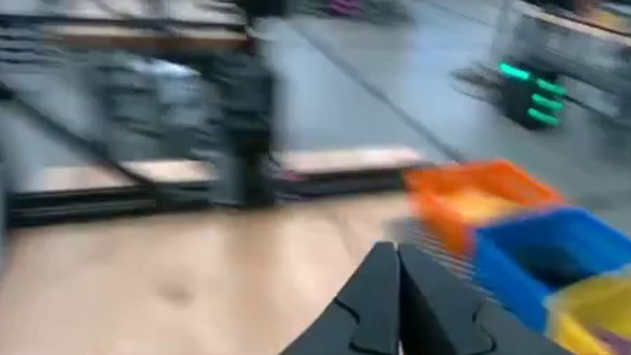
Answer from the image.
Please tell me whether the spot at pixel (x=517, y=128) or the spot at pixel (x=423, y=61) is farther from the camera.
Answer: From the camera's viewpoint, the farther of the spot at pixel (x=517, y=128) and the spot at pixel (x=423, y=61) is the spot at pixel (x=423, y=61).
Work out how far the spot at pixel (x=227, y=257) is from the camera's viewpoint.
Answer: The distance from the camera to the spot at pixel (x=227, y=257) comes out to 0.68 m.
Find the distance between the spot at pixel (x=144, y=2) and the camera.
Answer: The distance between the lens and the spot at pixel (x=144, y=2) is 2.02 m.
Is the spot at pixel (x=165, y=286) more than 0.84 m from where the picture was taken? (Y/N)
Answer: N
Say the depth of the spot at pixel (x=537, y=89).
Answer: The image puts the spot at pixel (x=537, y=89) at a depth of 3.39 m.
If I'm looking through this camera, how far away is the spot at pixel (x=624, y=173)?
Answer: In this image, the depth of the spot at pixel (x=624, y=173) is roughly 2.97 m.
